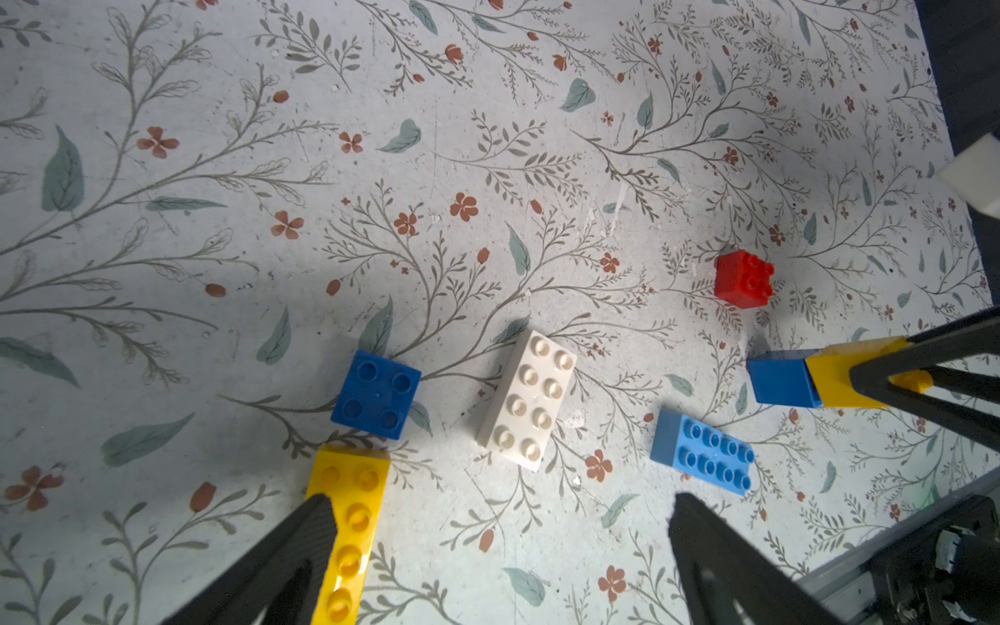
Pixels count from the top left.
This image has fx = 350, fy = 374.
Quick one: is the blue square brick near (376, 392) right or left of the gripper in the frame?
left

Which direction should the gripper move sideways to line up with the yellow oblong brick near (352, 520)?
left

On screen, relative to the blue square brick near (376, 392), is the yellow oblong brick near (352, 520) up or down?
down

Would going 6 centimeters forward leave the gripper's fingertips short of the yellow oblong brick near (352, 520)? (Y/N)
N

